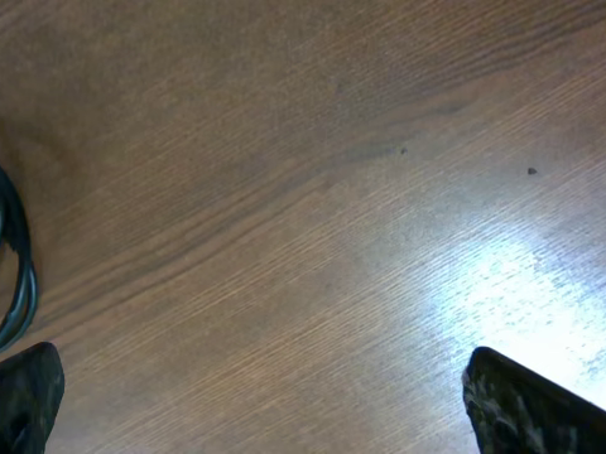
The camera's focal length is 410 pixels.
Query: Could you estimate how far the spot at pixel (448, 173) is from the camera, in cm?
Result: around 26.7 cm
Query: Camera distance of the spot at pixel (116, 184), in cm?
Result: around 23.8 cm
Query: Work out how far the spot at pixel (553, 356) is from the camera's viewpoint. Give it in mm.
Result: around 292 mm
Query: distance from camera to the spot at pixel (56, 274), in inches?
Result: around 9.4 in
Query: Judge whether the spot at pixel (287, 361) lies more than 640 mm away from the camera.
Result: nope
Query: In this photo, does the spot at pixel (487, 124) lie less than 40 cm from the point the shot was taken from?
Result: yep
